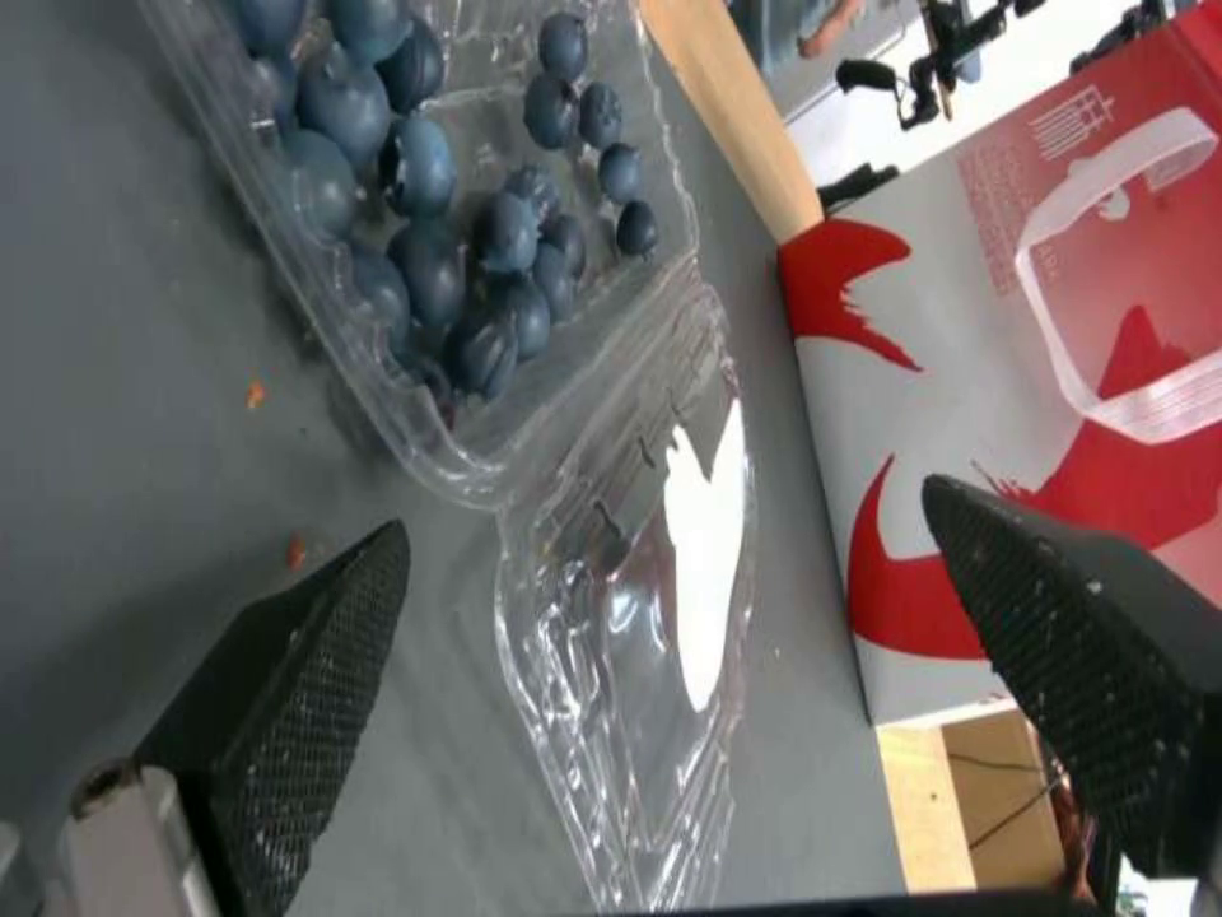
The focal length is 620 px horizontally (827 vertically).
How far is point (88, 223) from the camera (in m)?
0.11
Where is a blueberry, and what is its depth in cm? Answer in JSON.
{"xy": [418, 173], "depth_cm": 15.2}
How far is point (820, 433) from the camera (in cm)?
46.2
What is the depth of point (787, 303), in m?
0.50
